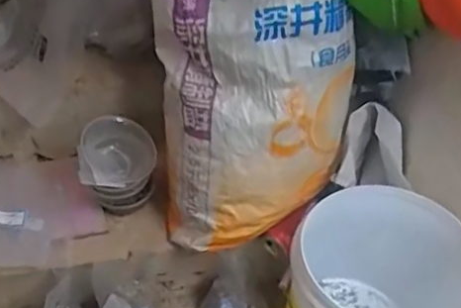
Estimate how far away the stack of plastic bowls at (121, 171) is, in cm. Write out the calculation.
Opposite edges: (116, 115), (116, 214)
Actual size ≈ 16.8 cm
Size in pixels = 214 − 115 = 99 px
Focal length ≈ 580 px
Depth = focal length × actual size / size in pixels = 580 × 16.8 / 99 = 98.4 cm
